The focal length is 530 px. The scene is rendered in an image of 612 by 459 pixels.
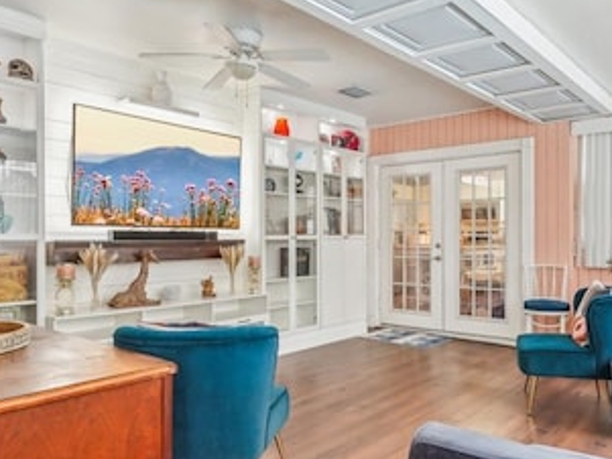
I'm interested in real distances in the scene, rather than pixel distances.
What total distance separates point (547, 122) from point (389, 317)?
2.97 metres

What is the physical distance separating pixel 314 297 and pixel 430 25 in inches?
133

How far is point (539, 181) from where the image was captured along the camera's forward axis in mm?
5406

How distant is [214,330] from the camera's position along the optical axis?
2.07m

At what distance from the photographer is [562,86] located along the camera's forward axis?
406 centimetres

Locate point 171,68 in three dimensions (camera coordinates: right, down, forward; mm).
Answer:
(-1074, -1332, 4608)

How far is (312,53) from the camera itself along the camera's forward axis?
336 cm

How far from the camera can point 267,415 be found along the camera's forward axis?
2.21 m

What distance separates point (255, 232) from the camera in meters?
5.29

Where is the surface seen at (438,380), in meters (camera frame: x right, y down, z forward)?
(1.09, 1.23, 4.18)

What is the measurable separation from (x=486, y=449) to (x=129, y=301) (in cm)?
360

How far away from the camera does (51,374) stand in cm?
166

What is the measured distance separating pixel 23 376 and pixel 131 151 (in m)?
3.04

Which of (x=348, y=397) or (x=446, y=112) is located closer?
(x=348, y=397)

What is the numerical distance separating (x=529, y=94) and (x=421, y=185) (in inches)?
85.8

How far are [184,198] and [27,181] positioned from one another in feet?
4.11

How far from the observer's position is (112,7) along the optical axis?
345cm

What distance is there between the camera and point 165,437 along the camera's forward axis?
1783 millimetres

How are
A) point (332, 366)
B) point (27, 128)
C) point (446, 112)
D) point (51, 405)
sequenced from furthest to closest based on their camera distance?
point (446, 112) → point (332, 366) → point (27, 128) → point (51, 405)

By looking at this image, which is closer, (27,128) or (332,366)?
(27,128)

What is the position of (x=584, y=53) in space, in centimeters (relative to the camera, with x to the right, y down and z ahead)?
(206, -129, 374)

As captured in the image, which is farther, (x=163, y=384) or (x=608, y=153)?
(x=608, y=153)

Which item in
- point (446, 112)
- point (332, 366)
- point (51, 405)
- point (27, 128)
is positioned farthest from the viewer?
point (446, 112)
